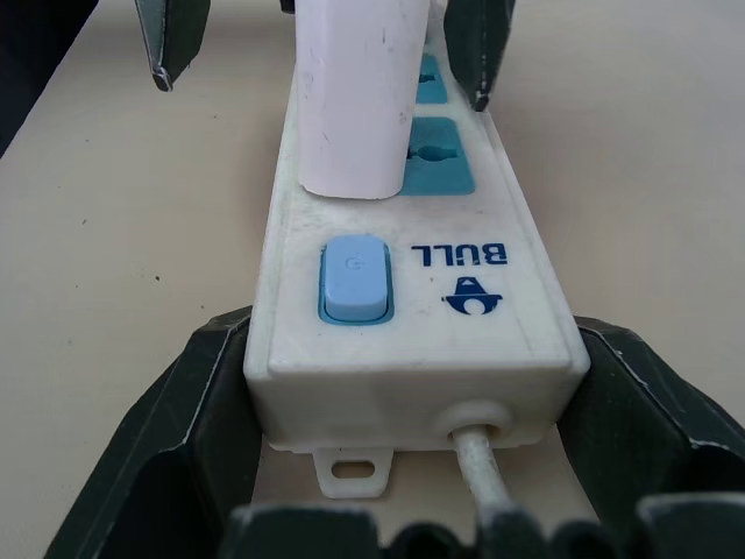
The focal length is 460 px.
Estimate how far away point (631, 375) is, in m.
0.066
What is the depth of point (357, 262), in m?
0.080
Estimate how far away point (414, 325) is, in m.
0.076
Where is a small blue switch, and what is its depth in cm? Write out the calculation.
Position in the image: (355, 278)
Edge pixels: (320, 279), (390, 279)
Size in pixels = 390 − 320 = 70 px
Physical size ≈ 1.2 cm
Distance = focal length × physical size ÷ size in pixels = 460 × 1.2 ÷ 70 = 7.9 cm
